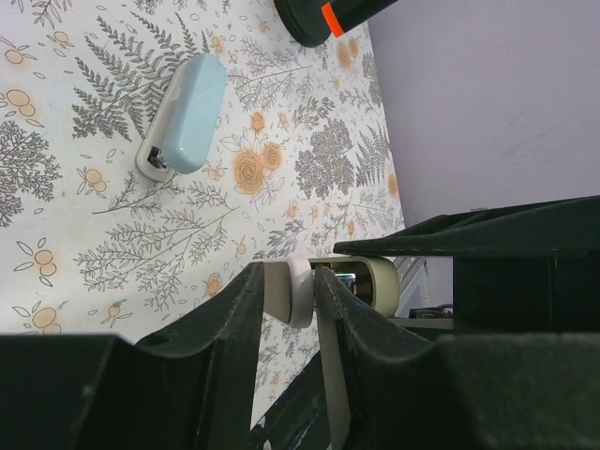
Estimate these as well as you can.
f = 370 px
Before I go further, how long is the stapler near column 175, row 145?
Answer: 107 mm
